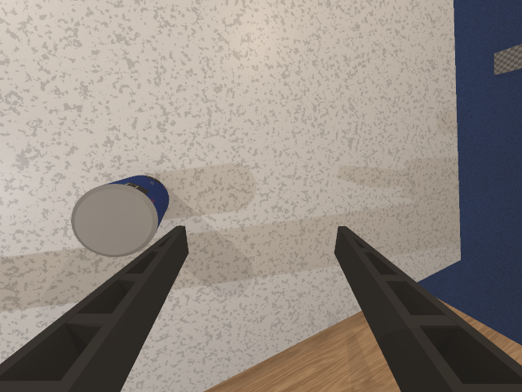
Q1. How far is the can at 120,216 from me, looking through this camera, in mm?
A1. ~190 mm

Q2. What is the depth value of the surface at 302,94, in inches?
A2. ~13.8 in

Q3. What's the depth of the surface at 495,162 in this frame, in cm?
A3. ~159.2 cm

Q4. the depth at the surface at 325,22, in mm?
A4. ~344 mm

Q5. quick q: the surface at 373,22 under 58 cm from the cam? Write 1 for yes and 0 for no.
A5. 1

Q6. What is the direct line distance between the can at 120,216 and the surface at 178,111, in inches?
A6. ~6.8 in

